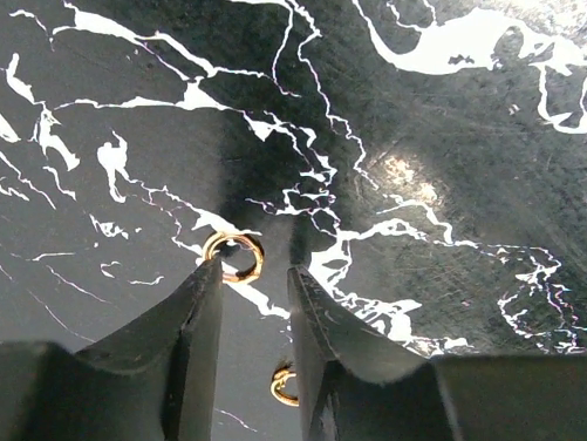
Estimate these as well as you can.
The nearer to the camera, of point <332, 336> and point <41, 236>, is point <332, 336>.
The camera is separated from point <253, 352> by 17.9 cm.
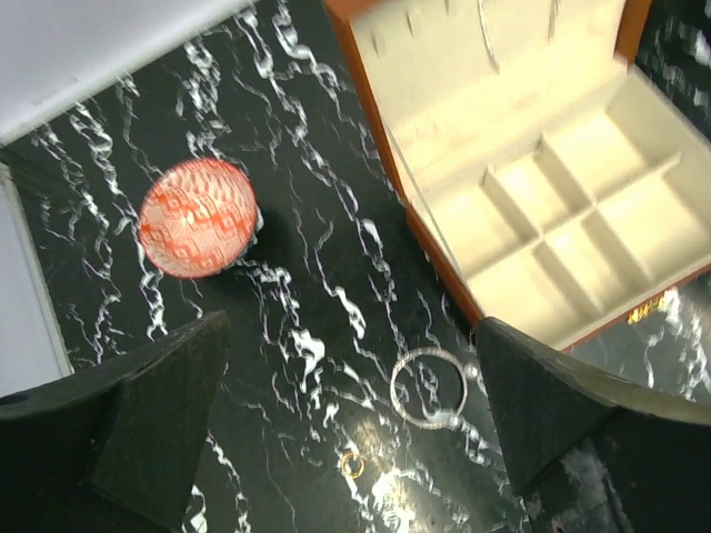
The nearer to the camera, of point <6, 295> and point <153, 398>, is point <153, 398>.
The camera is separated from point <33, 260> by 48.9 cm.
